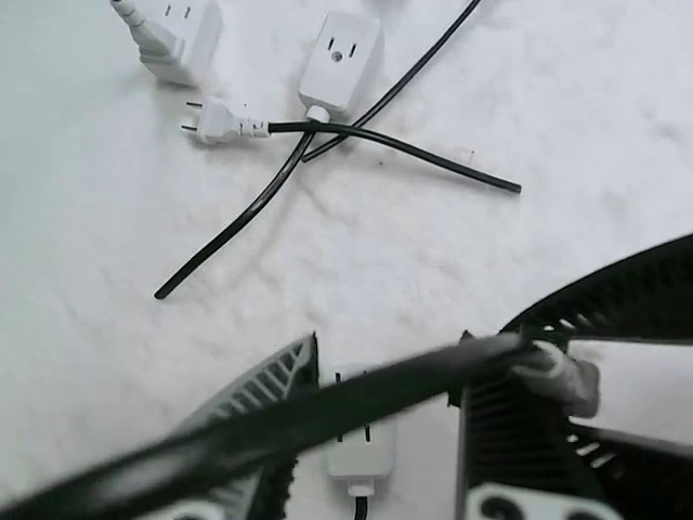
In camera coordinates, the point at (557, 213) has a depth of 20.9 cm.
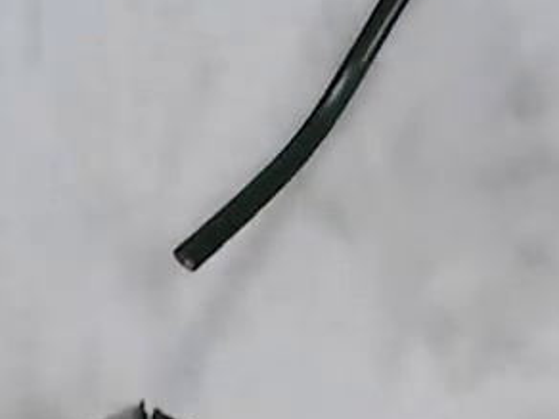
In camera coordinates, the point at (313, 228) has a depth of 15.1 cm.
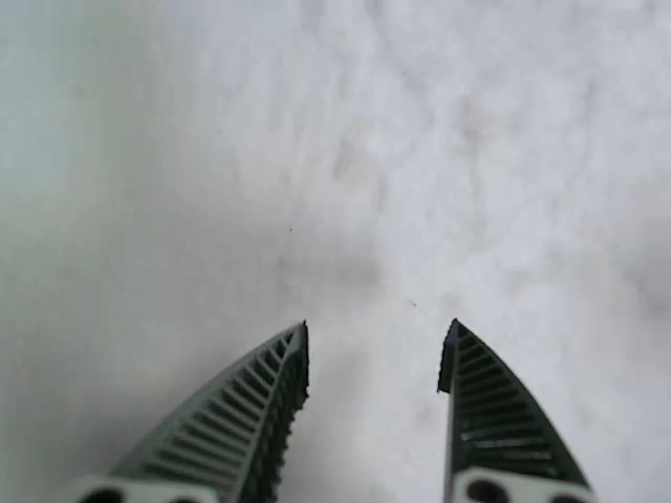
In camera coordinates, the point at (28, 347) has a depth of 15.4 cm.
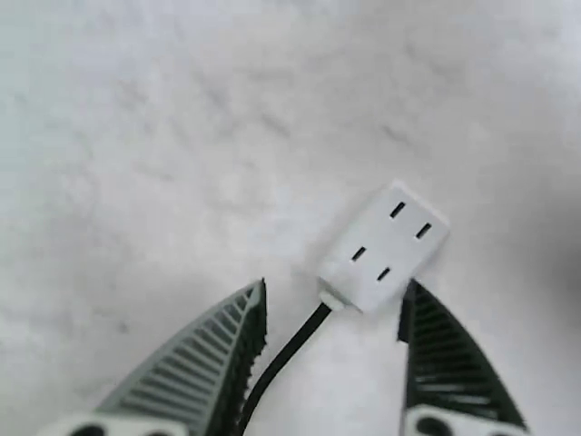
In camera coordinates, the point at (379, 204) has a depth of 15.3 cm.
